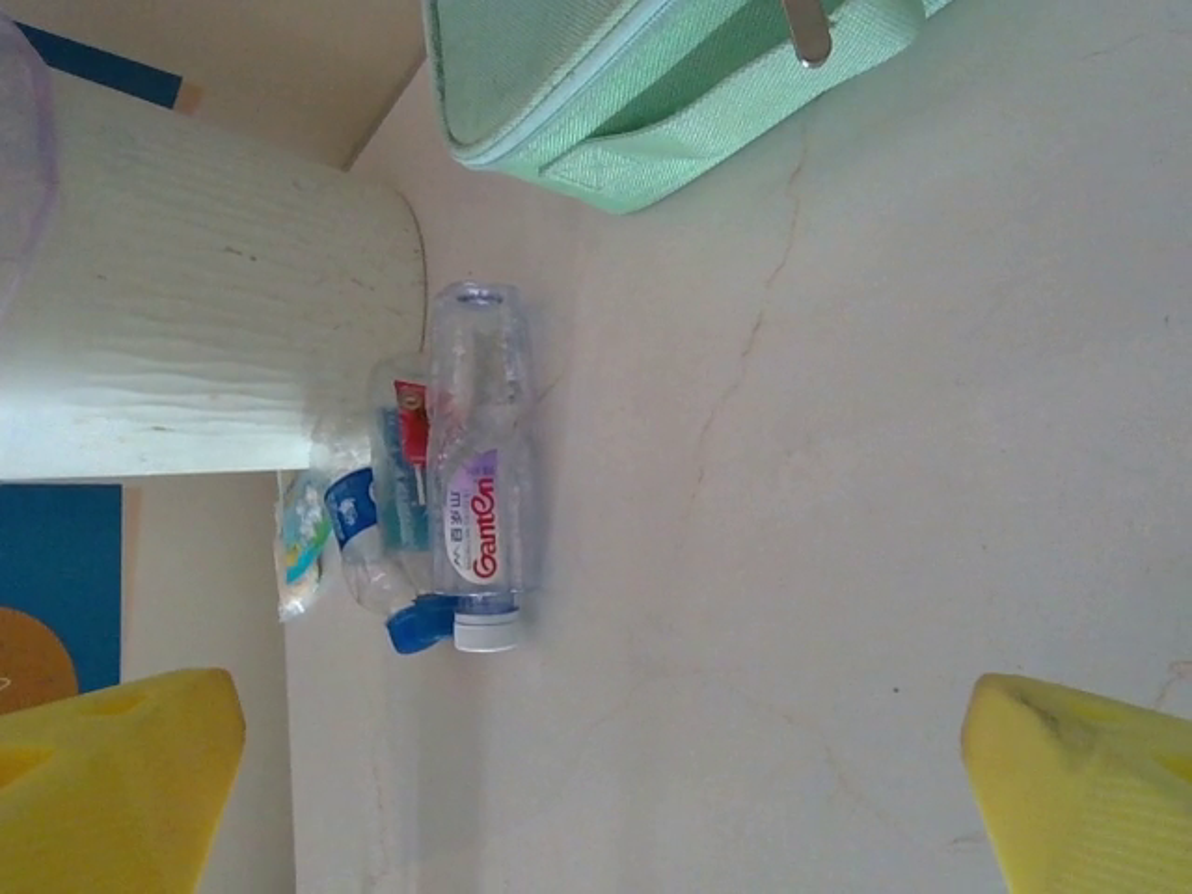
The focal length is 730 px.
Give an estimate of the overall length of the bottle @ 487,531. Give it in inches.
7
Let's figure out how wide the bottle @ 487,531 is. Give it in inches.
2
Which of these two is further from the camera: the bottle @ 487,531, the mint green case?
bottle
